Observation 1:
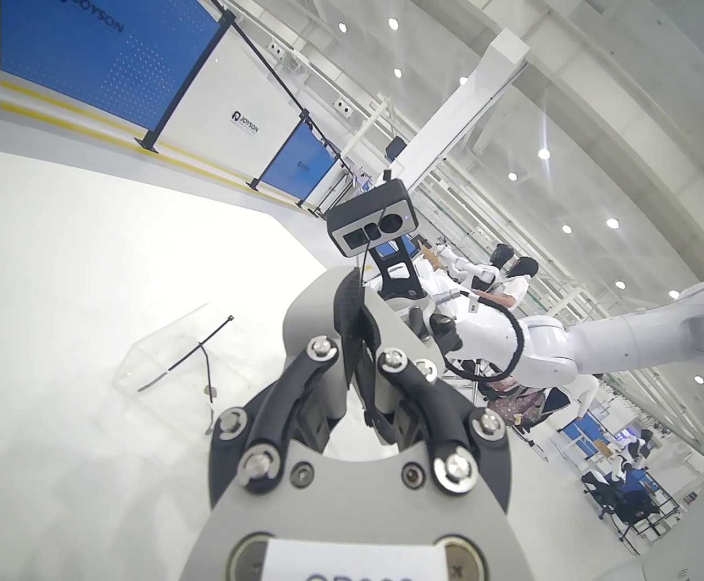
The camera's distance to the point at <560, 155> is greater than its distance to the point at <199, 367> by 3.8m.
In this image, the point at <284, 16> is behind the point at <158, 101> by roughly 2.4m.
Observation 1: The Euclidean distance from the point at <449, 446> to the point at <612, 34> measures 5.1m.
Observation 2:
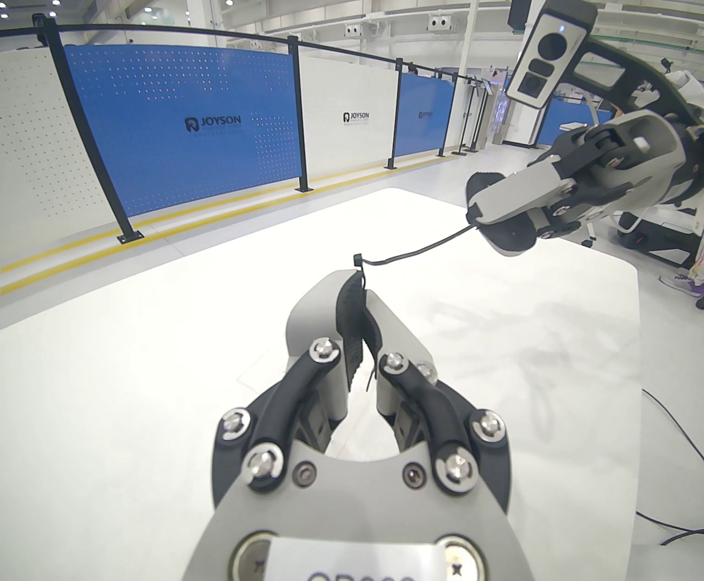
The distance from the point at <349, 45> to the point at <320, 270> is 5.3m.
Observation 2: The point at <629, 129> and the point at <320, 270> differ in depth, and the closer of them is the point at <629, 129>.
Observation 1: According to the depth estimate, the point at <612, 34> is 2.6m from the camera.
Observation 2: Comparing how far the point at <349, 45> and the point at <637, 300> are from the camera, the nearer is the point at <637, 300>.
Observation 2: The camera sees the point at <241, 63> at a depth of 1.7m.
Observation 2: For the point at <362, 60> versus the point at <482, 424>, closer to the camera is the point at <482, 424>.
